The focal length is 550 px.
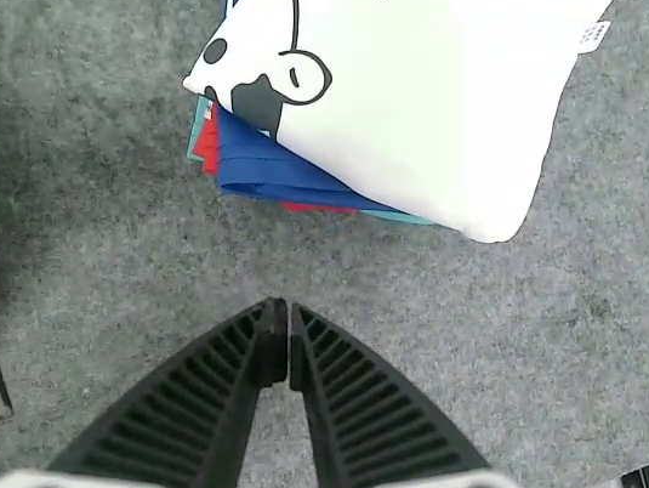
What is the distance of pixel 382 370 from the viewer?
0.109 m

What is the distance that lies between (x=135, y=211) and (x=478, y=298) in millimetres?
189

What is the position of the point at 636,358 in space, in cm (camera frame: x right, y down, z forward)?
(18.6, 6.8, 32.9)

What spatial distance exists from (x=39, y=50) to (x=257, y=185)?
129 mm

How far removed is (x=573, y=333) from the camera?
1.051 feet

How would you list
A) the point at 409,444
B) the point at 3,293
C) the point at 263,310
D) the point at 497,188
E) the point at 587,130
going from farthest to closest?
the point at 587,130
the point at 3,293
the point at 497,188
the point at 263,310
the point at 409,444

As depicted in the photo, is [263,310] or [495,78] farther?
[495,78]

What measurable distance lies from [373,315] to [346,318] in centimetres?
1.5

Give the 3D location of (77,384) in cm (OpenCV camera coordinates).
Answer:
(-11.9, 6.7, 26.6)

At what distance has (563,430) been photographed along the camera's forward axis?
0.321 metres

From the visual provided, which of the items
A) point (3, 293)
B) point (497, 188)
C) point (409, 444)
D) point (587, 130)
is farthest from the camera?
point (587, 130)

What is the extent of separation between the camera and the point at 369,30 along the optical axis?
227 mm

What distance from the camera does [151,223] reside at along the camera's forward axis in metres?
0.269

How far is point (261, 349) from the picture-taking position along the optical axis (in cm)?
12.4

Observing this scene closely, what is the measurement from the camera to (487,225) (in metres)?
0.216

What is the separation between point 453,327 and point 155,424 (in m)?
0.237

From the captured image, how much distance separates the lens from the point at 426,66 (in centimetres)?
22.1

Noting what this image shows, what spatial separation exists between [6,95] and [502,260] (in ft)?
0.874

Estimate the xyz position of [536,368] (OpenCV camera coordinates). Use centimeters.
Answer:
(12.2, 7.1, 31.6)

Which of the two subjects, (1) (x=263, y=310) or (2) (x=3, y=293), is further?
(2) (x=3, y=293)

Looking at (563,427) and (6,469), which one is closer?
(6,469)

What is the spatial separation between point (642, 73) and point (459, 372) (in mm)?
207

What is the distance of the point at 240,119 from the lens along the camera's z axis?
222 millimetres
